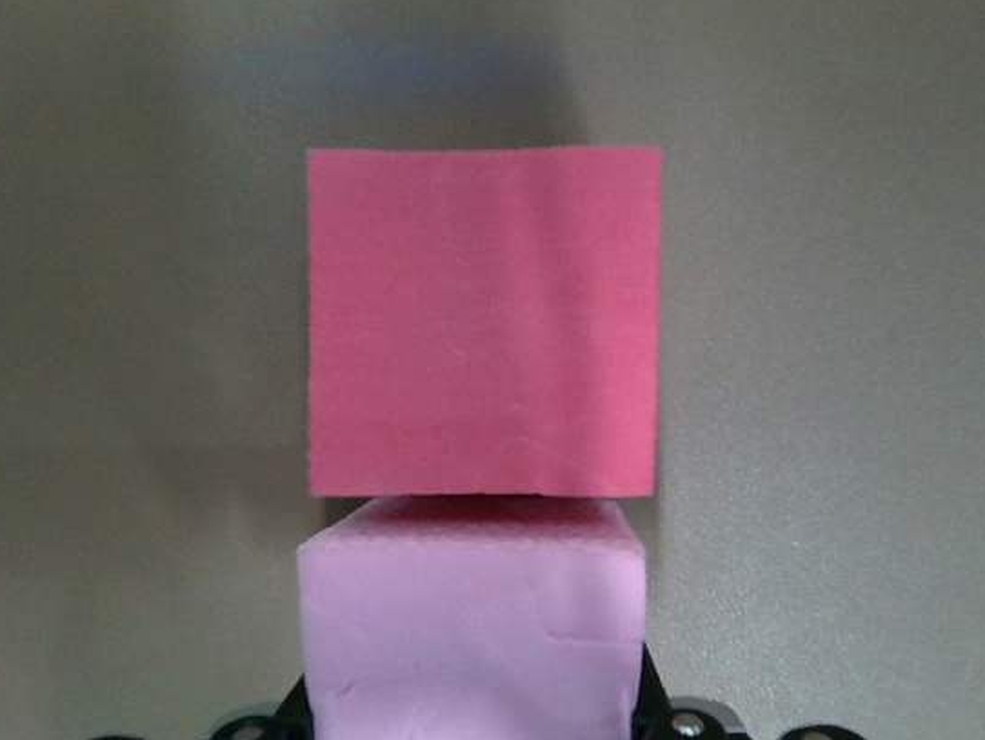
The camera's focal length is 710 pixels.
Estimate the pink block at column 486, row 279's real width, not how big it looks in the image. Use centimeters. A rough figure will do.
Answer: I'd estimate 6 centimeters.
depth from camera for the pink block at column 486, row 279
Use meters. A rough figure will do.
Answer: Roughly 0.12 meters.
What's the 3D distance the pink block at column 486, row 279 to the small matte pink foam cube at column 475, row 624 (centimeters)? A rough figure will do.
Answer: Straight line: 6 centimeters.
